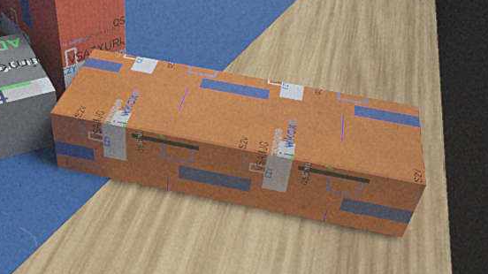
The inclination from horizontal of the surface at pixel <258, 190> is 90 degrees.
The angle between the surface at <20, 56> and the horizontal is 0 degrees.
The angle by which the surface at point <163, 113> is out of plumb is 90 degrees.
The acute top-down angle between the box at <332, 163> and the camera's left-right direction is 9 degrees.
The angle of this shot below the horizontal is 41 degrees.
